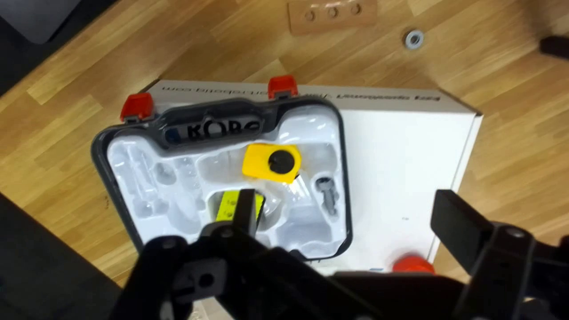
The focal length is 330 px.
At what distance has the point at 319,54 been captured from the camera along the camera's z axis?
0.454 metres

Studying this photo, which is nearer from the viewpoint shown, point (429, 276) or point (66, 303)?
point (429, 276)

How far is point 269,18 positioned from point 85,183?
15.98 inches

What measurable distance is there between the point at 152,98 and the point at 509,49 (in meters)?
0.476

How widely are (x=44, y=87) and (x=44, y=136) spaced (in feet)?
0.267

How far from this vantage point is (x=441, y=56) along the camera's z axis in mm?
457

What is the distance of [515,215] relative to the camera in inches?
23.49

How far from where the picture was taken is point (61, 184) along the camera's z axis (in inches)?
21.65

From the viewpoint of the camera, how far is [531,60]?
18.12 inches

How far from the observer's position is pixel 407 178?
0.430 meters

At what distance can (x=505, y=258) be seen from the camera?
0.094 m

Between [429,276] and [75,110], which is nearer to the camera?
[429,276]

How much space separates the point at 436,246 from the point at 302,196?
0.229m

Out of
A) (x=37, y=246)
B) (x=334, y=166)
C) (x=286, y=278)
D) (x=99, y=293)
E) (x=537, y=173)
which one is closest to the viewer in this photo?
(x=286, y=278)

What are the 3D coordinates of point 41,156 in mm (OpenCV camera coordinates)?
(-391, -9, 524)

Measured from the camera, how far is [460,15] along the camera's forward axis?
1.416 feet

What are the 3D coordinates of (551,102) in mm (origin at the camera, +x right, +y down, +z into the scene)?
(400, -90, 490)

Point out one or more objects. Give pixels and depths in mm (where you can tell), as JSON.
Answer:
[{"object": "white box", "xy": [391, 165], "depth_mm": 420}, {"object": "eraser", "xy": [227, 206]}, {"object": "case", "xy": [306, 222], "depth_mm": 436}]
